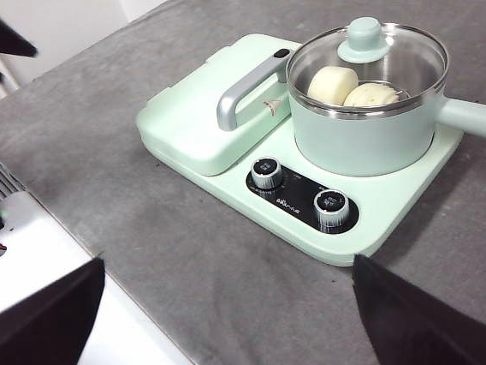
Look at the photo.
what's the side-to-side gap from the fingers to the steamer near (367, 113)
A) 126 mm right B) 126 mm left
A)

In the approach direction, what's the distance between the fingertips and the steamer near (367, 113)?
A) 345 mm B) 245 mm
B)

